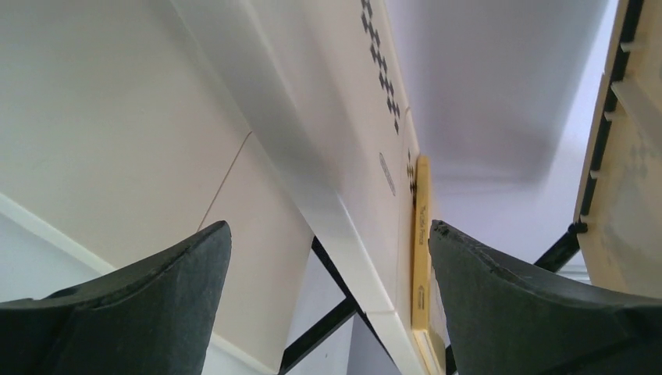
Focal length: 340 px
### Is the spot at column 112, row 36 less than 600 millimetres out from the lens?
Yes

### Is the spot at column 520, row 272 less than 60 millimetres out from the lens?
No

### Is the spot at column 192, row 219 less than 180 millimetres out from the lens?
No

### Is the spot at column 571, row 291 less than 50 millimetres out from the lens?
No

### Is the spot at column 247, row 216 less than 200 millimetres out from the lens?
No

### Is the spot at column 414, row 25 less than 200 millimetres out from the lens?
No

